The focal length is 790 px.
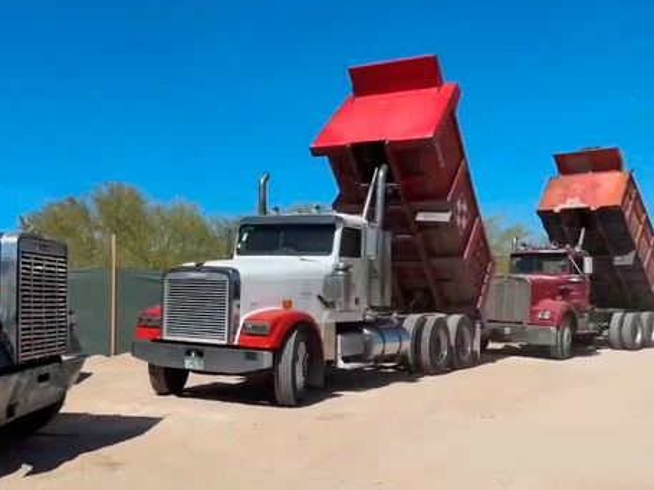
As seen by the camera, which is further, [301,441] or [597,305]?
[597,305]

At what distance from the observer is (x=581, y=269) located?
60.1 ft

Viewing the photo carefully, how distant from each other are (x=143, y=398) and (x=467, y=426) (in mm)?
4125

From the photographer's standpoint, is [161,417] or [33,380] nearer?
[33,380]

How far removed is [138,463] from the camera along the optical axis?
21.1 feet

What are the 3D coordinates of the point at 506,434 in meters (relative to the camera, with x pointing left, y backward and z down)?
(-1.77, -7.88, 1.87)

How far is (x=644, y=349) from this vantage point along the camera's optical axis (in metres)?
20.3

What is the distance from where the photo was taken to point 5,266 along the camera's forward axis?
5.82 meters

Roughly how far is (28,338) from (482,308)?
34.0 ft

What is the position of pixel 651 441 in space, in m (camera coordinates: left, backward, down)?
(-3.03, -7.55, 1.84)

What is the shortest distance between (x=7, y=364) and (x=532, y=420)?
5.65 metres

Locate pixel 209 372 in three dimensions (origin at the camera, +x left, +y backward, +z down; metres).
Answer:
(1.42, -9.38, 1.54)

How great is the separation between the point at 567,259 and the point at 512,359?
3.31 m

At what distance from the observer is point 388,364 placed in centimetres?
1419

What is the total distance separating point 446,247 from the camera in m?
13.9

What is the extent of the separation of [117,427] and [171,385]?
2.36 meters

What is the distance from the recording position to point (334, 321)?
1067 centimetres

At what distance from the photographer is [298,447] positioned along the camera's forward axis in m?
7.21

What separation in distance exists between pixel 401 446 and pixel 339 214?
14.7ft

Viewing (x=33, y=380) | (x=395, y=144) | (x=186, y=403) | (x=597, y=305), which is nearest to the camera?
(x=33, y=380)

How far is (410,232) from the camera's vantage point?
537 inches

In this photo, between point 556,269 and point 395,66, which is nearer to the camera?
point 395,66

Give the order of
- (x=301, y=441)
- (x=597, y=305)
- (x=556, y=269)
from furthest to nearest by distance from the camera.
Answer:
(x=597, y=305) > (x=556, y=269) > (x=301, y=441)
